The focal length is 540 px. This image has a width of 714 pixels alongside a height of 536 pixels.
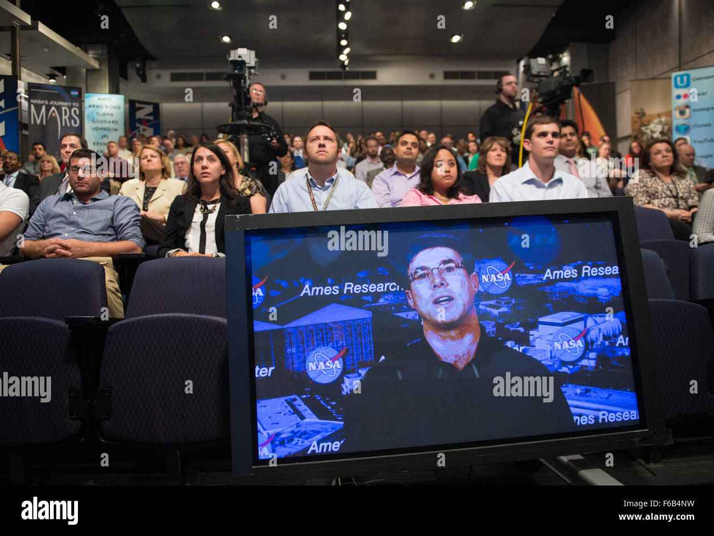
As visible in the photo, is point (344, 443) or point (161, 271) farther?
point (161, 271)

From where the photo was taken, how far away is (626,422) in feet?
3.53

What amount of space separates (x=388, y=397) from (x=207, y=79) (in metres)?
12.0

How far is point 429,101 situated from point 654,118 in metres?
5.61

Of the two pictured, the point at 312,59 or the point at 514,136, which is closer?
the point at 514,136

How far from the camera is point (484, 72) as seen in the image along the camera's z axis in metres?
11.8

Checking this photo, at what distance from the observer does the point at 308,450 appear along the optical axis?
1007mm

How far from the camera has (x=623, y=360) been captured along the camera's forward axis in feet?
3.58

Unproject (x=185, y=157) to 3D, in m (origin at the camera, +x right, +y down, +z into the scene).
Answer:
(-1.66, -1.07, 5.19)

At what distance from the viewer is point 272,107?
1280 centimetres

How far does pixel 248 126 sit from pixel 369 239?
3.23m

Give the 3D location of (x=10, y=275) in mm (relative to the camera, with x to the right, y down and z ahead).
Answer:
(-1251, 26, 1937)

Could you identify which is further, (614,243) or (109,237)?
(109,237)

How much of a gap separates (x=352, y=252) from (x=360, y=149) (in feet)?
22.0

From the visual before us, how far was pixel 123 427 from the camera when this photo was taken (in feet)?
4.90

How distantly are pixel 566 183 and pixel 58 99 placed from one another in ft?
26.9

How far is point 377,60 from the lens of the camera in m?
11.6

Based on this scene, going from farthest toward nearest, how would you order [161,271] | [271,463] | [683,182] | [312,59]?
[312,59], [683,182], [161,271], [271,463]

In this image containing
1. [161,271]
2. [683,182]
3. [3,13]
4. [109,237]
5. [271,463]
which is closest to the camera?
[271,463]

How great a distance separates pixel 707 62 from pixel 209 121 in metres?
10.3

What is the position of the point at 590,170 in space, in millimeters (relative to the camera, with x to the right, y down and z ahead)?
(1674, -700, 3837)

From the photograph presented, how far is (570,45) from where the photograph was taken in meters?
11.2

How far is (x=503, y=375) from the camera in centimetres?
104
